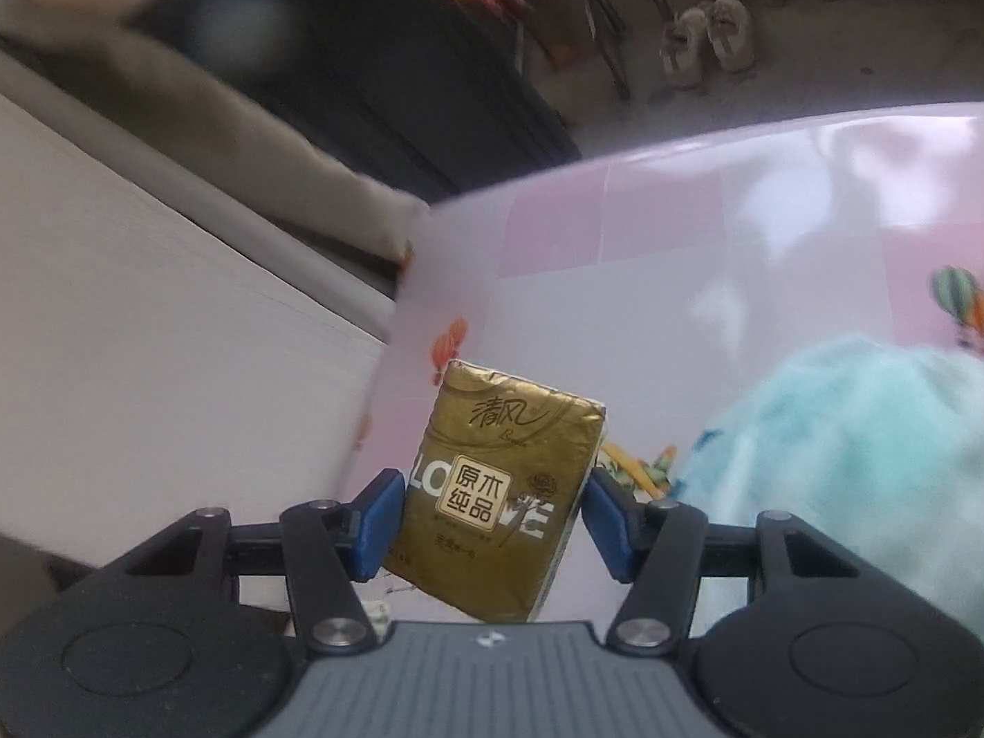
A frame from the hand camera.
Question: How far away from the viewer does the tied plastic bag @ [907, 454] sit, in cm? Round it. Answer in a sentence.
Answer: Looking through the camera, the tied plastic bag @ [907, 454] is about 15 cm away.

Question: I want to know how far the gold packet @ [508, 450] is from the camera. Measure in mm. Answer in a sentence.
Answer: The distance between the lens and the gold packet @ [508, 450] is 114 mm.

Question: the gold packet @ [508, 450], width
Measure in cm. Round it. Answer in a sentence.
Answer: The real-world width of the gold packet @ [508, 450] is close to 4 cm.

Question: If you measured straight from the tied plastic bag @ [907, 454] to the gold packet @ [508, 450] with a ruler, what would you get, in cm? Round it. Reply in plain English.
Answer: Straight-line distance, the tied plastic bag @ [907, 454] to the gold packet @ [508, 450]: 16 cm.

